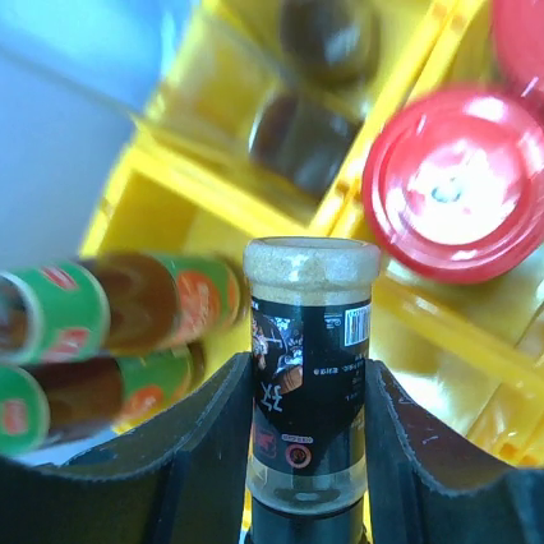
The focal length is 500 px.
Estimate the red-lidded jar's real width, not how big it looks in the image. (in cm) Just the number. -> 6.4
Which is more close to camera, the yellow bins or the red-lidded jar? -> red-lidded jar
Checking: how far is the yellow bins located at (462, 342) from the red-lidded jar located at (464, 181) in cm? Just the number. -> 8.0
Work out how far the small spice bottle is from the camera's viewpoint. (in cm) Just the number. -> 13.8
